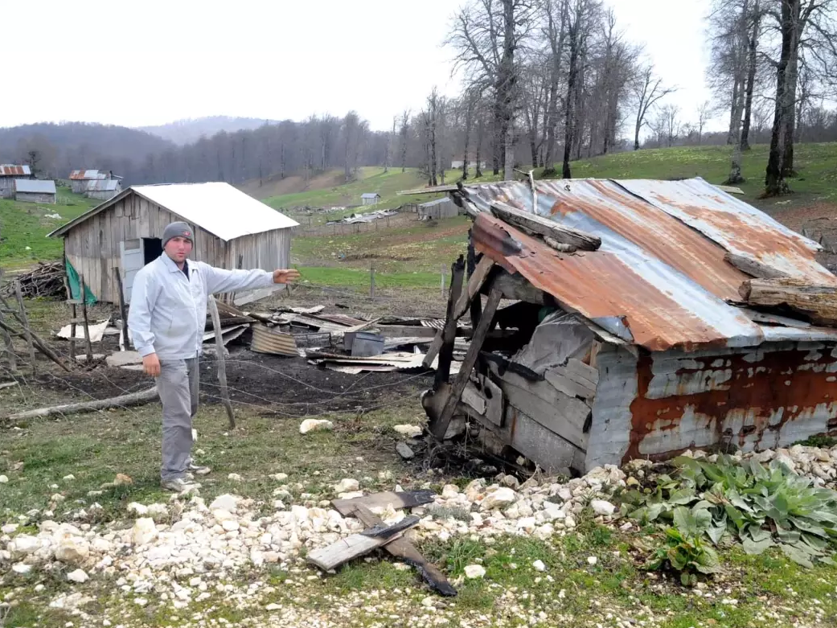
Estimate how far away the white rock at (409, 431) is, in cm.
810.2
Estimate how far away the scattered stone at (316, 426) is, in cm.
808.6
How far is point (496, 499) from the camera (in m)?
5.08
